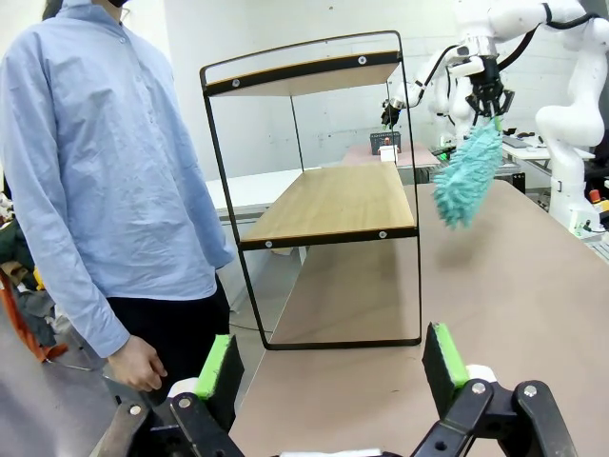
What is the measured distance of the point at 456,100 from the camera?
176.6 centimetres

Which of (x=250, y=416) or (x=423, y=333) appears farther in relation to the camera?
(x=423, y=333)

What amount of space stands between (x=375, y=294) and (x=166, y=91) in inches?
22.11

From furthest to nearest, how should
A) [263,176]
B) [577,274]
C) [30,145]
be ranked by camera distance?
[263,176], [577,274], [30,145]

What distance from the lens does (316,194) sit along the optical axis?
1.714 ft

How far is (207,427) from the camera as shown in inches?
3.39

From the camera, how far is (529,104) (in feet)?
9.78

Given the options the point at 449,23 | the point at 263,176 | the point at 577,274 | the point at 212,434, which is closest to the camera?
the point at 212,434

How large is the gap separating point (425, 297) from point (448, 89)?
2.42m

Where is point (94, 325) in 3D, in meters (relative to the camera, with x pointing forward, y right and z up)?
(0.446, -0.334, -0.122)

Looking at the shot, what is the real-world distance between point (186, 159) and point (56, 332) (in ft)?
5.35

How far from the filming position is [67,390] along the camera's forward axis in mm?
1436

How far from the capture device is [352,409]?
1.087 feet

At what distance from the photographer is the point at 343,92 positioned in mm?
3305

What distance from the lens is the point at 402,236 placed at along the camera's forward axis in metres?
0.35

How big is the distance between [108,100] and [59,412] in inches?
66.38

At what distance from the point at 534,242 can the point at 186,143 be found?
74.5 centimetres

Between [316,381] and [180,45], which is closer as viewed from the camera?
[316,381]

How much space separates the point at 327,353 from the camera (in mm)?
423

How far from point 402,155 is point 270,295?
3.969ft

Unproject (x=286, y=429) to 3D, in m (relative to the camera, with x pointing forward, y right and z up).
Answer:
(0.319, -0.026, -0.190)

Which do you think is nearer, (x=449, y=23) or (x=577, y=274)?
(x=577, y=274)

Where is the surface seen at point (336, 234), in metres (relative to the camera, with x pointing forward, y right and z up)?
(0.367, 0.026, 0.012)
